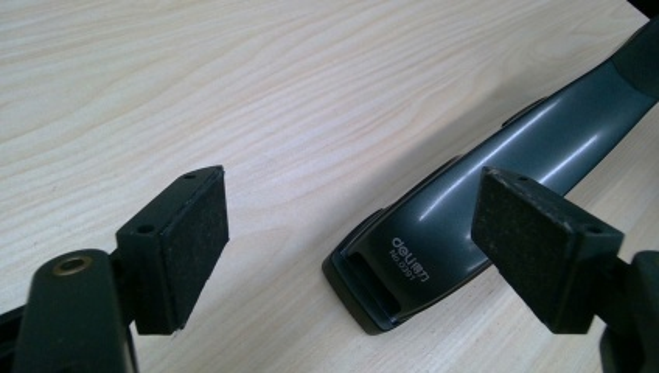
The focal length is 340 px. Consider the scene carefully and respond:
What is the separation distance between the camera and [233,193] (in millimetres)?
183

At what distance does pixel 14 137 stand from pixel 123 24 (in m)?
0.096

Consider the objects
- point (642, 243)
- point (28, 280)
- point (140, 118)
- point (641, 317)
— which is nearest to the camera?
point (641, 317)

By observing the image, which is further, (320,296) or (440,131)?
(440,131)

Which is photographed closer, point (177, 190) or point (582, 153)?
point (177, 190)

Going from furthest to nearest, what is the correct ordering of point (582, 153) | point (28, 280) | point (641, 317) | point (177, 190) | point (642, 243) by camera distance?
point (642, 243), point (582, 153), point (28, 280), point (177, 190), point (641, 317)

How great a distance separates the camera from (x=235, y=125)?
20.2cm

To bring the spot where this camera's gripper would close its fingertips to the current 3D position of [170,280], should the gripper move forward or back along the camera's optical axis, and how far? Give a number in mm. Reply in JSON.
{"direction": "back", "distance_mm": 41}

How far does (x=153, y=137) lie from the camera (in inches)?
7.34

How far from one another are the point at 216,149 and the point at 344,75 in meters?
0.106

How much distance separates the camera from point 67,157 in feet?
0.562

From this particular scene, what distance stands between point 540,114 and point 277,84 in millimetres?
154

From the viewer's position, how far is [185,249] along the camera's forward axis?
0.076 meters

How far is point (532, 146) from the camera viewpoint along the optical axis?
166 millimetres

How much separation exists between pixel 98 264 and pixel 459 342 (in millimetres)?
171

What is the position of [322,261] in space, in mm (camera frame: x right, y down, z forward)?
(-4, 39, 178)

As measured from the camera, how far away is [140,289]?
70 millimetres

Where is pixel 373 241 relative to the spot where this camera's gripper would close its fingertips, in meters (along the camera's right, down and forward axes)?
(0.009, 0.022, 0.035)

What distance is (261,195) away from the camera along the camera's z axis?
0.186 metres

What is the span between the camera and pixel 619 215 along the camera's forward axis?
242 millimetres

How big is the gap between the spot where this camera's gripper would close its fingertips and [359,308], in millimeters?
74

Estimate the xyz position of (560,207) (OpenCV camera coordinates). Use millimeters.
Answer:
(54, 5, 79)

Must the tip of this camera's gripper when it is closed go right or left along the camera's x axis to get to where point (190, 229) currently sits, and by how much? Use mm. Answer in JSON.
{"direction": "left", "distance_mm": 43}

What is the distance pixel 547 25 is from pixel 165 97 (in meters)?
0.360

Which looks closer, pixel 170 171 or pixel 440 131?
pixel 170 171

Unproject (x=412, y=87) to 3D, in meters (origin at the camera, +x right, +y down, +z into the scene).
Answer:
(0.062, -0.074, 0.250)
